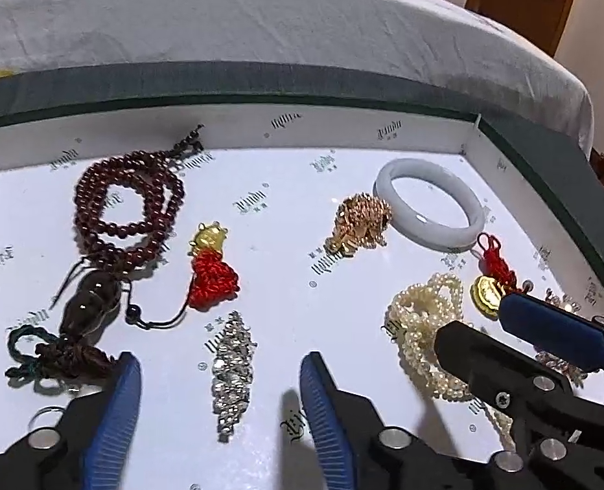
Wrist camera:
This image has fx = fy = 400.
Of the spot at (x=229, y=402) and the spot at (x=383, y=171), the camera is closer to the spot at (x=229, y=402).
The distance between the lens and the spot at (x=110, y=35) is 0.318 m.
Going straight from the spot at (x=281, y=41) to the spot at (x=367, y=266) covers 0.282 m.
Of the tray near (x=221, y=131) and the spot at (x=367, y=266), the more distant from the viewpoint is the tray near (x=221, y=131).
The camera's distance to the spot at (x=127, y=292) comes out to 0.144 m.
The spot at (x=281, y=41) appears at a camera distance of 0.363 m.
